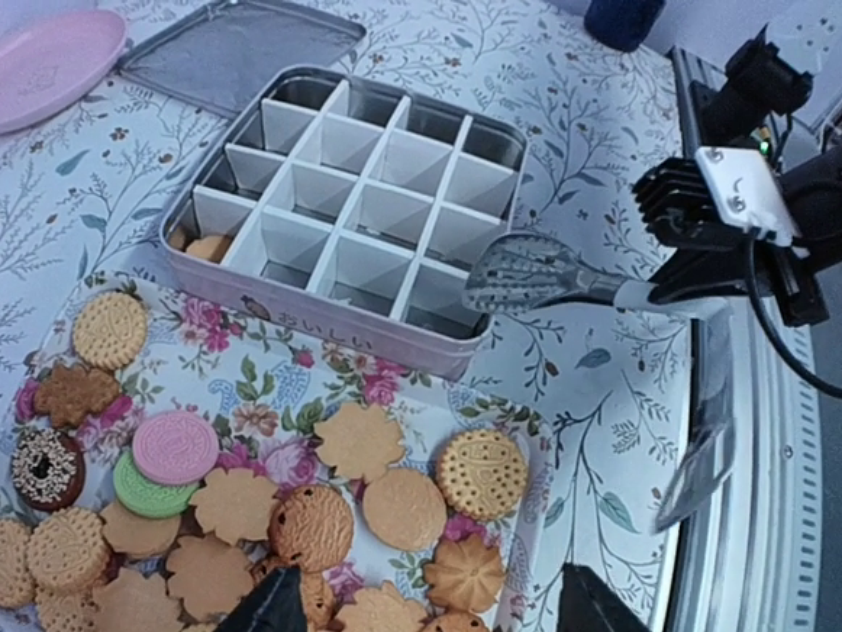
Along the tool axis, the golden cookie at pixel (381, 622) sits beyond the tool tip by 6 cm.
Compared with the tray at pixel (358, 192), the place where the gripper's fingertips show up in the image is lower.
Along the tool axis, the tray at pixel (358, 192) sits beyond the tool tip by 21 cm.
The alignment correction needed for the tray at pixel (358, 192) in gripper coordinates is 4 cm to the left and 5 cm up.
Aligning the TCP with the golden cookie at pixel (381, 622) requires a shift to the left.
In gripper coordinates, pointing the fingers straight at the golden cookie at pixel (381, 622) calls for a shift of 2 cm to the left and 12 cm down.
